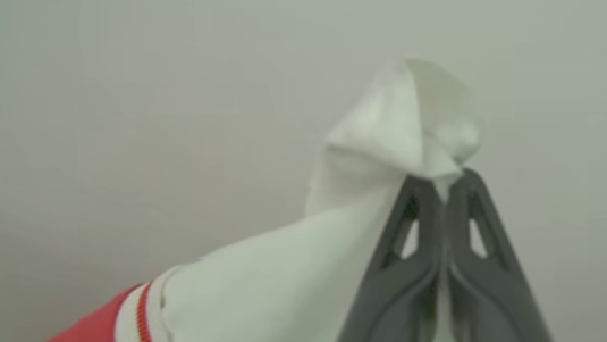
From the camera, how far is point <30, 41>? Give it in inches.

12.1 inches

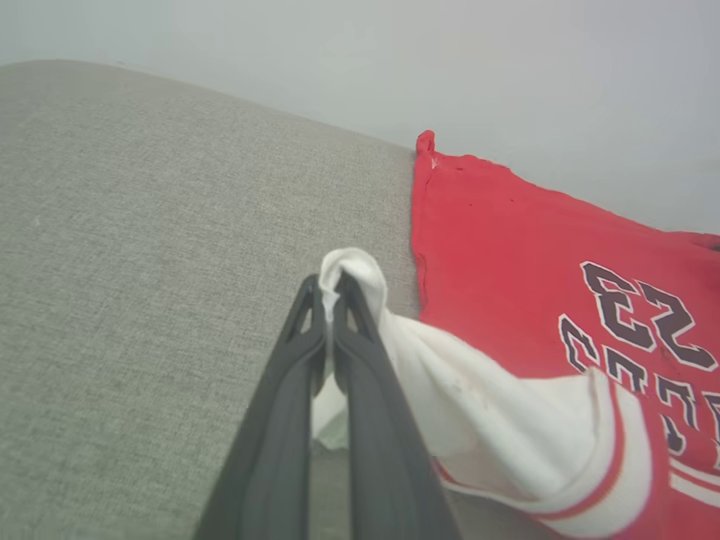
From the camera, how far is the pale wall at <389, 61>? Give it in inches.

18.9 inches

